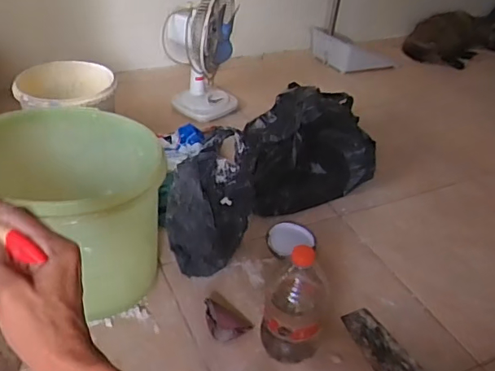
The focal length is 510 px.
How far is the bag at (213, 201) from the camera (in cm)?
96.0
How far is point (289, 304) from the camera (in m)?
0.725
